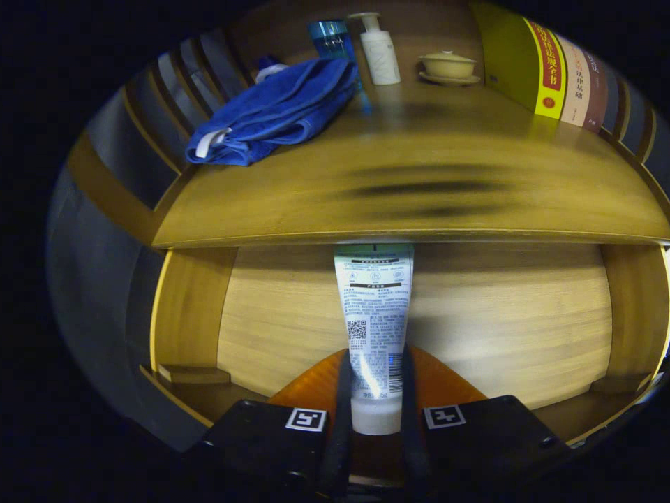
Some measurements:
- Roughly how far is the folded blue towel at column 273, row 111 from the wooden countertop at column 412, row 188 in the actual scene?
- about 6.0 inches
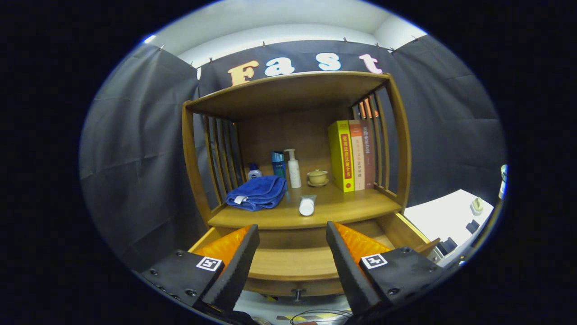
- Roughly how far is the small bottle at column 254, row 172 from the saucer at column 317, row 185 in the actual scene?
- about 11.0 inches
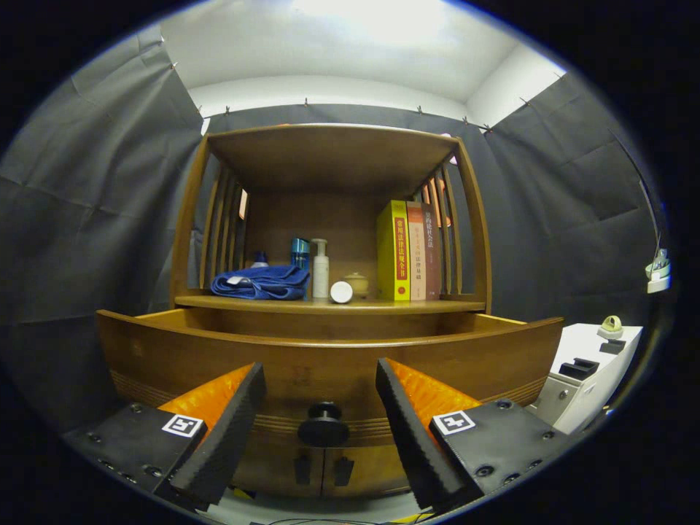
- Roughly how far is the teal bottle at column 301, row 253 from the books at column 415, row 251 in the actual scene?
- about 11.9 inches
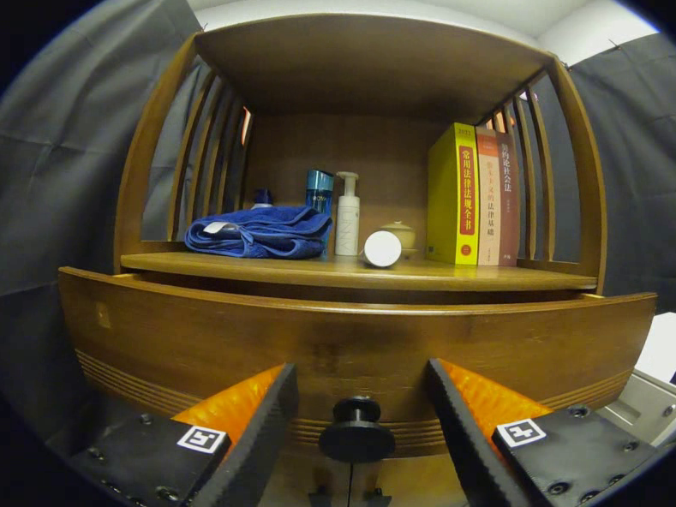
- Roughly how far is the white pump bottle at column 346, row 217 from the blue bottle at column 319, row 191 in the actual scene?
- about 3.1 inches
